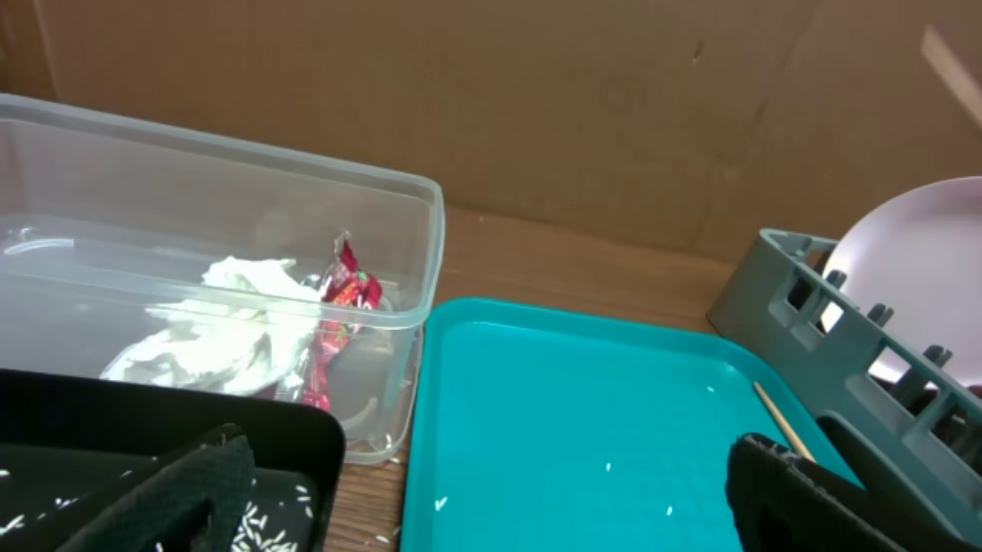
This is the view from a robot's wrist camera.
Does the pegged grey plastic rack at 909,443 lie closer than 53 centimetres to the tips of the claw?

Yes

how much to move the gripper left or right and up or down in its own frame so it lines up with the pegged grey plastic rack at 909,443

Right: 27.1 centimetres, then down: 16.6 centimetres

